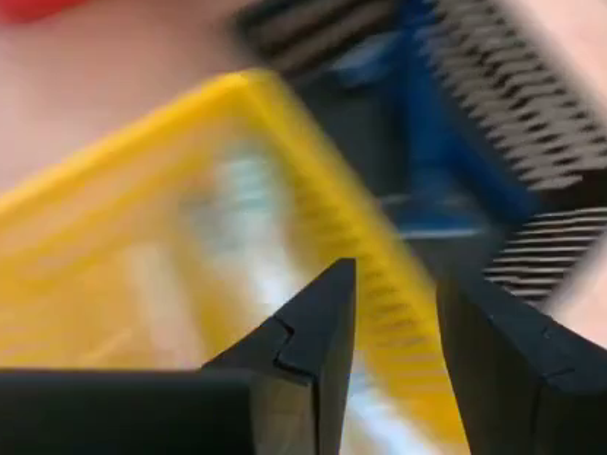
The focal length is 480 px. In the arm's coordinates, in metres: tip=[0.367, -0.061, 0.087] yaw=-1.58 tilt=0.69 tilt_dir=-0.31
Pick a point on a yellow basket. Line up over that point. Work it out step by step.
Yellow basket: at (32, 296)
Spot straight below the gripper: (328, 304)
Gap right in the image ≈ -0.108 m
Gap up in the image ≈ 0.000 m
Image right, in the arm's axes = (cos(yaw), sin(yaw)) = (cos(-1.58), sin(-1.58)) = (-0.009, -1.000)
Image up, in the arm's axes = (-sin(yaw), cos(yaw)) = (1.000, -0.009)
Move = gap right · image right + gap up · image up = -0.108 · (-0.009, -1.000) + 0.000 · (1.000, -0.009) = (0.001, 0.108) m
New position = tip + move = (0.367, -0.061) + (0.001, 0.108) = (0.368, 0.047) m
Length of the move = √(0.001² + 0.108²) = 0.108 m
Lined up to begin with (within 0.02 m)? 0.108 ≥ 0.02, so no
